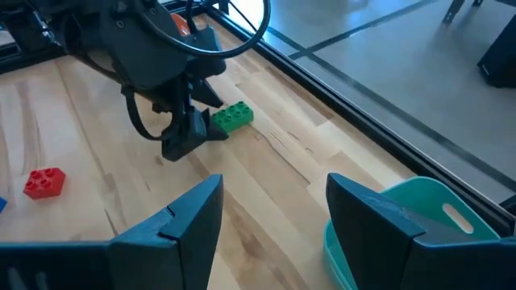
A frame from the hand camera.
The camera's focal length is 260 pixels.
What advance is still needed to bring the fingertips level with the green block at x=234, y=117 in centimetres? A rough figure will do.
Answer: Roughly 29 centimetres
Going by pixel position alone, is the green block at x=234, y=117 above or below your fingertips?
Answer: Above
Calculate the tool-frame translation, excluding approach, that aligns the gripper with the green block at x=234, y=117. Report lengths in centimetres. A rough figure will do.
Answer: Left 5 centimetres, then down 5 centimetres
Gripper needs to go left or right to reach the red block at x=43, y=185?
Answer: Left
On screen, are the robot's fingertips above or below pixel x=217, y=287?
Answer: Above
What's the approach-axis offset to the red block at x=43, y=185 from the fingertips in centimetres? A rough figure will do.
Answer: Roughly 18 centimetres
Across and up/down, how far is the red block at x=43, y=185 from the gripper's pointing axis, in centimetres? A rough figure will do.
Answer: Left 27 centimetres, then down 11 centimetres
